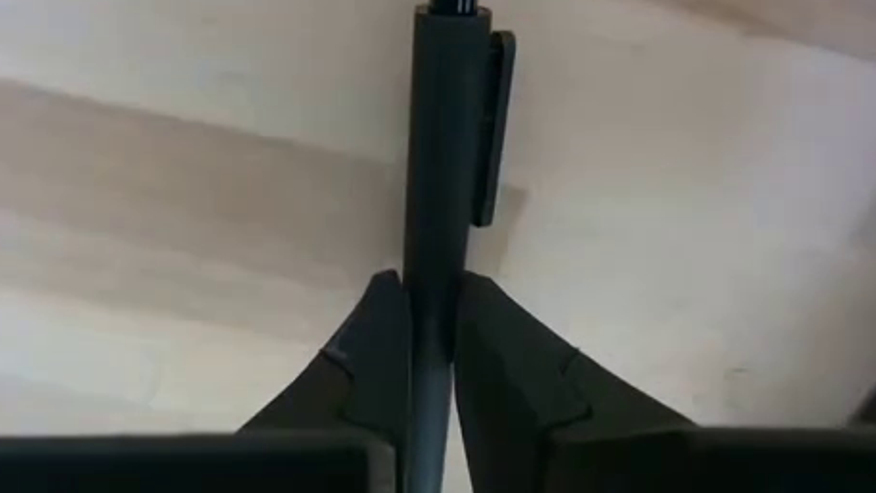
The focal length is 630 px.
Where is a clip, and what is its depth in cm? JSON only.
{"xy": [493, 129], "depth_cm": 9.6}
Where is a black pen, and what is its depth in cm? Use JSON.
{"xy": [443, 129], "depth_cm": 8.8}
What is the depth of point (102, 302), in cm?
12.5
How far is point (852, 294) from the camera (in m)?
0.112
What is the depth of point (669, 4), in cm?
8.9
